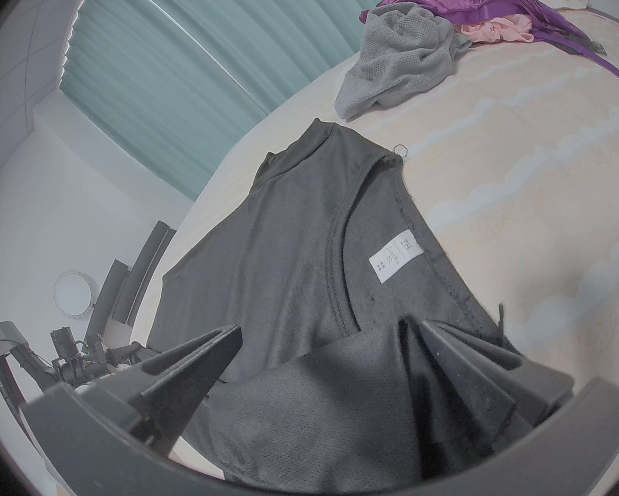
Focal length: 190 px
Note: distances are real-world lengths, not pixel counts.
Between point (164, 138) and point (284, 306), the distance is 2425 mm.
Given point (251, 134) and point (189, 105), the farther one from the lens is point (189, 105).
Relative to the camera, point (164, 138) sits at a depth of 1599 mm.
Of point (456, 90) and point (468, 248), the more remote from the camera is point (456, 90).
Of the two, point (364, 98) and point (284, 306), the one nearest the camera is point (284, 306).
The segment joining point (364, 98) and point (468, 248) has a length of 224 mm.
